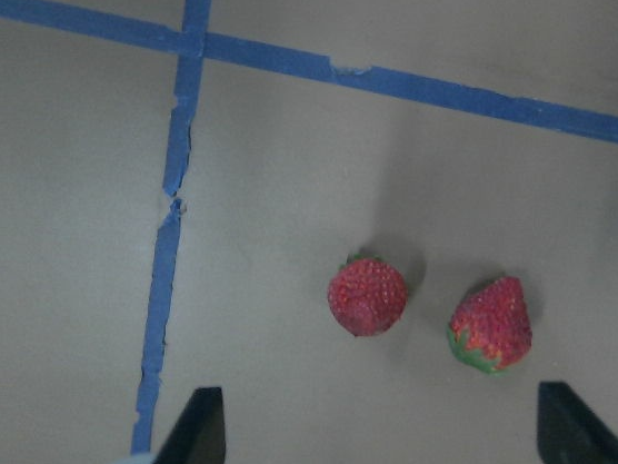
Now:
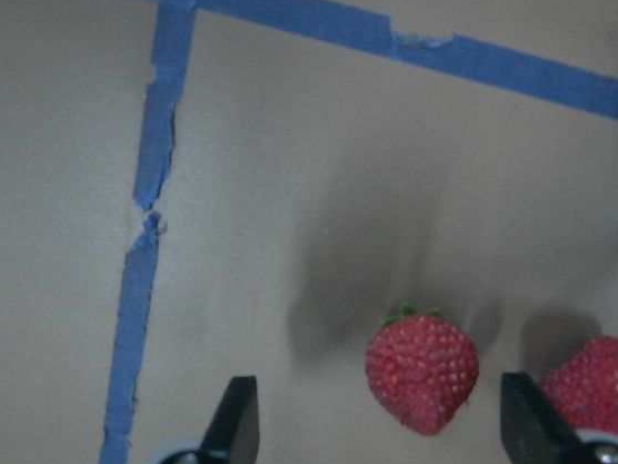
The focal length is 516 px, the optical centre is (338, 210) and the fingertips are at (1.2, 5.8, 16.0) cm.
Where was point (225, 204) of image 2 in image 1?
[226, 189]
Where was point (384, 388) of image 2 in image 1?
[338, 305]
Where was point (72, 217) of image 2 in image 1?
[119, 204]
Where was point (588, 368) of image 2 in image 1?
[494, 295]
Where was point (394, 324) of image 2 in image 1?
[347, 265]
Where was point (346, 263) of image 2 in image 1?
[313, 226]
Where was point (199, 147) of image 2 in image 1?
[207, 150]
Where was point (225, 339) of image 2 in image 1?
[230, 291]
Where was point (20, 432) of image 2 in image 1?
[78, 376]
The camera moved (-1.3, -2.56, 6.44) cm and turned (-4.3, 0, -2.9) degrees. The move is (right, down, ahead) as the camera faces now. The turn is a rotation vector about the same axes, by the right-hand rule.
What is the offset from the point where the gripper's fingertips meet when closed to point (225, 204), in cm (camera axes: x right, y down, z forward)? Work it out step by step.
Same point in image 1: (226, 189)
Lens distortion: small
Corrected for the turn = (226, 189) rotated by (4.3, 0, 2.9) degrees = (227, 144)
Parallax in y = 144 - 204 = -60 px
Pixels from centre = 144 - 210 = -66 px
Depth = (focal length * move down - pixels from centre * move ahead) / parallax = (516 * (-2.56) - (-66) * 6.44) / (-60) = (-1320.96 - (-425.04)) / (-60) = -895.92 / (-60) = 14.9 cm
Right of the camera = (x - centre x) * depth / focal length = (225 - 338) * 14.9 / 516 = -3.3 cm
Down from the camera = (y - centre y) * depth / focal length = (204 - 210) * 14.9 / 516 = -0.2 cm
From the fingertips = (right, down, depth) - fingertips = (-3.3, -0.2, 14.9) - (1.2, 5.8, 16.0) = (-4.5, -6.0, -1.1) cm
Would closing now pinch that exact spot? no
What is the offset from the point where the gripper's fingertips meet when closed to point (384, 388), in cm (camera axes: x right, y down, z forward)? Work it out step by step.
Same point in image 1: (338, 305)
Lens distortion: small
Corrected for the turn = (338, 305) rotated by (4.3, 0, 2.9) degrees = (334, 265)
Parallax in y = 265 - 388 = -123 px
Pixels from centre = 265 - 210 = 55 px
Depth = (focal length * move down - pixels from centre * move ahead) / parallax = (516 * (-2.56) - 55 * 6.44) / (-123) = (-1320.96 - 354.2) / (-123) = -1675.16 / (-123) = 13.6 cm
Right of the camera = (x - centre x) * depth / focal length = (384 - 338) * 13.6 / 516 = 1.2 cm
Down from the camera = (y - centre y) * depth / focal length = (388 - 210) * 13.6 / 516 = 4.7 cm
From the fingertips = (right, down, depth) - fingertips = (1.2, 4.7, 13.6) - (1.2, 5.8, 16.0) = (0.0, -1.1, -2.4) cm
Would closing now pinch that exact spot? maybe
